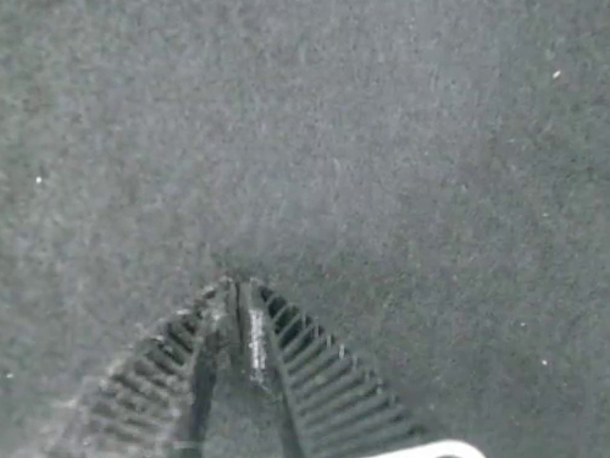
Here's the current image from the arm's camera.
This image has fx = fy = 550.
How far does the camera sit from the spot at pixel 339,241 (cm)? Depth: 12.7 cm.
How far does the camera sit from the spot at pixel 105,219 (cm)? Depth: 11.8 cm.
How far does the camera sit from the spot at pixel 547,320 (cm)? Depth: 13.8 cm.
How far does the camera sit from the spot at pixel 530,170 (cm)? Depth: 13.3 cm.
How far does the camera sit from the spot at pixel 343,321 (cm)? Depth: 12.9 cm.
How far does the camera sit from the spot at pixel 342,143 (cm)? Depth: 12.5 cm.
